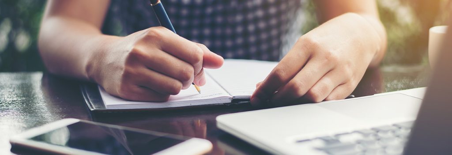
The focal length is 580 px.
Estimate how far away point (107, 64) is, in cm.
58.8
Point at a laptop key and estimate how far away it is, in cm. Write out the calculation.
Location: (349, 137)
Endpoints: (334, 136), (363, 136)
Apparent span = 363 - 334 = 29 px
Actual span ≈ 2.1 cm
Distance = focal length * actual span / apparent span = 580 * 2.1 / 29 = 42.0 cm
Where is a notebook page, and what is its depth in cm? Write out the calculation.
Location: (179, 97)
Endpoints: (104, 103), (227, 92)
Apparent span = sqrt((227 - 104)^2 + (103 - 92)^2) = 123 px
Actual span ≈ 12.3 cm
Distance = focal length * actual span / apparent span = 580 * 12.3 / 123 = 58.0 cm
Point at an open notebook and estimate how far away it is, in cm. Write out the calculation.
Location: (211, 92)
Endpoints: (107, 108), (275, 66)
Apparent span = sqrt((275 - 107)^2 + (108 - 66)^2) = 173 px
Actual span ≈ 18.0 cm
Distance = focal length * actual span / apparent span = 580 * 18.0 / 173 = 60.3 cm
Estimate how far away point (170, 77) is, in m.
0.551
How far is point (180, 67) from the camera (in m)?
0.547
